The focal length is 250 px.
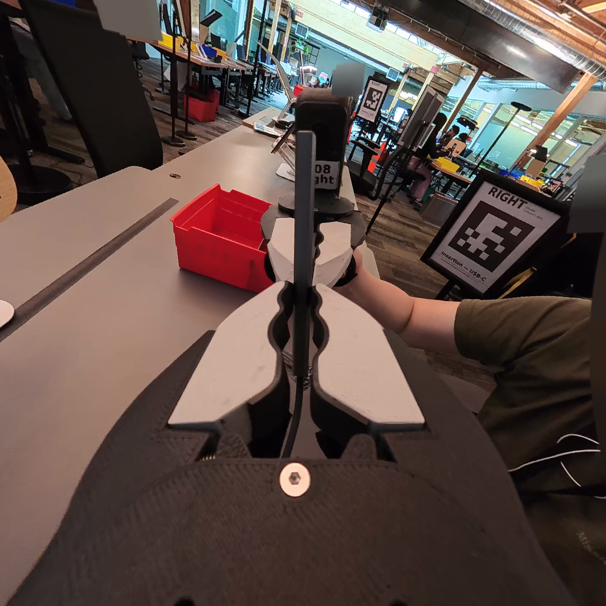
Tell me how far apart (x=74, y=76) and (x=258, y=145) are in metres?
0.90

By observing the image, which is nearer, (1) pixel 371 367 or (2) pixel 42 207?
(1) pixel 371 367

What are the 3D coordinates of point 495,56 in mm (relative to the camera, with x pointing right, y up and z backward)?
(3432, 4414, -4544)

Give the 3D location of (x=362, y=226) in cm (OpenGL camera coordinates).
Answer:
(5.1, 6.6, -21.8)

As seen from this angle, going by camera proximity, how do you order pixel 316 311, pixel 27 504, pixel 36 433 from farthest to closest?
pixel 36 433
pixel 27 504
pixel 316 311

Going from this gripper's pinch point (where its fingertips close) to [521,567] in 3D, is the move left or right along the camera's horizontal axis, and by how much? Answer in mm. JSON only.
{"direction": "right", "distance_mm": 37}

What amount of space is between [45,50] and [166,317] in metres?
0.75

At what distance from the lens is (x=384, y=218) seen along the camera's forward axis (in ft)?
11.39

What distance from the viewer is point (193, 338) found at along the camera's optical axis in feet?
1.27

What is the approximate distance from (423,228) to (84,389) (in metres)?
4.11

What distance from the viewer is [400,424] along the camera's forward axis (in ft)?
0.21

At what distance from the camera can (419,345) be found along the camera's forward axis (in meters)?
0.48

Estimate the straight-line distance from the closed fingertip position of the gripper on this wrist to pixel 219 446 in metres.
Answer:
0.10

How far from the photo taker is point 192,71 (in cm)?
357.6

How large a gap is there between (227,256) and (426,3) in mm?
6491

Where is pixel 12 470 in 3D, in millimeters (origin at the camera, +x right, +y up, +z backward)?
(-260, -151, -228)

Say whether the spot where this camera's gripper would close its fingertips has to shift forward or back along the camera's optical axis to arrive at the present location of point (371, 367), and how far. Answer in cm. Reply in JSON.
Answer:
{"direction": "back", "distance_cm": 6.5}

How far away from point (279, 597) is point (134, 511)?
29mm

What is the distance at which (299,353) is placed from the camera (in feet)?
0.48

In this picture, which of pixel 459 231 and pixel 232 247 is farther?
pixel 459 231

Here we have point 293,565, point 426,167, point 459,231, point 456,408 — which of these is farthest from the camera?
point 426,167

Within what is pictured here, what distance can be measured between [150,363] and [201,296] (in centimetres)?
15.0

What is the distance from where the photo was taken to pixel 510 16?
3.94 metres

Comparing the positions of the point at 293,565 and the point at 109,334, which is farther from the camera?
the point at 109,334

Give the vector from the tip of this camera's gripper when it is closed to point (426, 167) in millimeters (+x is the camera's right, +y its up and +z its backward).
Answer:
(2026, 2213, -4024)

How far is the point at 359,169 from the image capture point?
7.629 feet

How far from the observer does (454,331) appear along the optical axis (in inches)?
16.94
